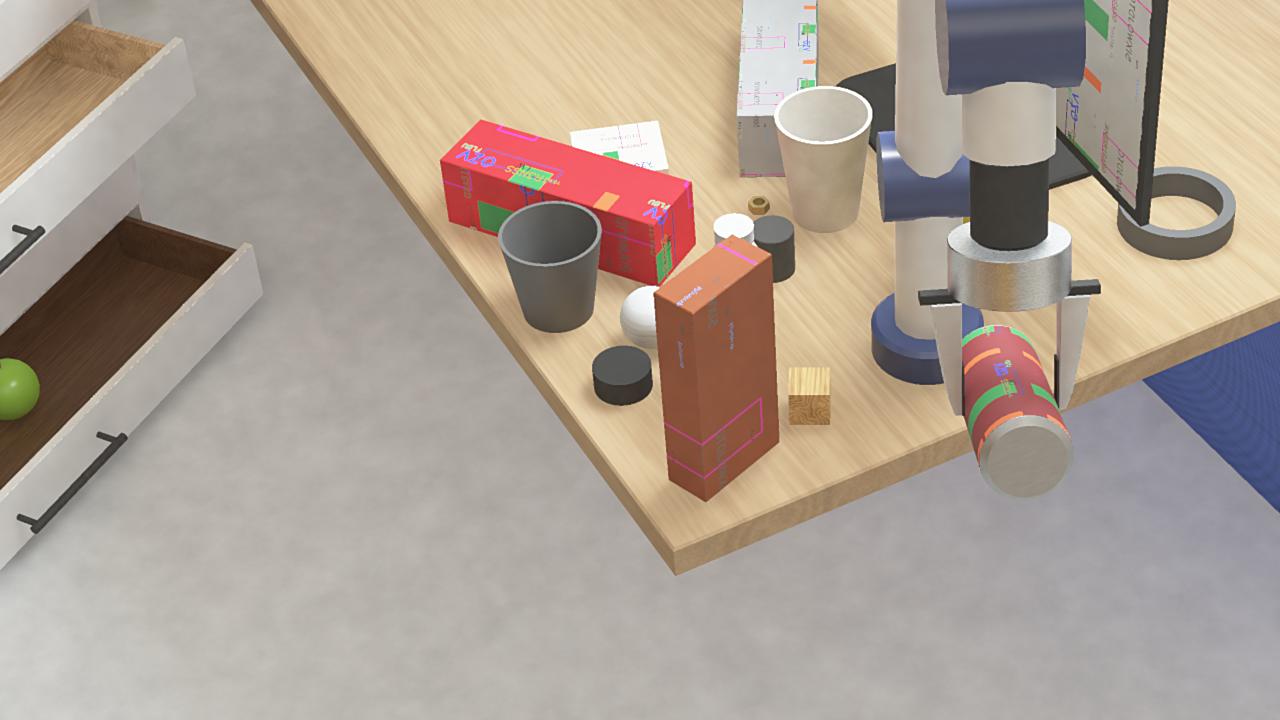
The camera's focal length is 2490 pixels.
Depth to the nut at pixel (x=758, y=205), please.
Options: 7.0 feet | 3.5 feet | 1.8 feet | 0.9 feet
7.0 feet
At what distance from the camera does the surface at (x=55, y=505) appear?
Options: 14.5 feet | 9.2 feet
9.2 feet
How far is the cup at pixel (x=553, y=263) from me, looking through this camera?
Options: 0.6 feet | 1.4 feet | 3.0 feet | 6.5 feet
6.5 feet
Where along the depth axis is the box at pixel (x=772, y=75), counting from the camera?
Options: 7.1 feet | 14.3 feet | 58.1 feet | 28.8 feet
7.1 feet
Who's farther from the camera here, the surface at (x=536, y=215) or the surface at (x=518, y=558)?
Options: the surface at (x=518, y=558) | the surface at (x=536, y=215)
the surface at (x=518, y=558)
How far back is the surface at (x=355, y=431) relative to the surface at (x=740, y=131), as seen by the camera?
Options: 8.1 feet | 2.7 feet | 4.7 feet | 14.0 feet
2.7 feet
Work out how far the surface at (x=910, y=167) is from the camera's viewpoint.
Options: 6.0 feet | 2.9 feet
6.0 feet
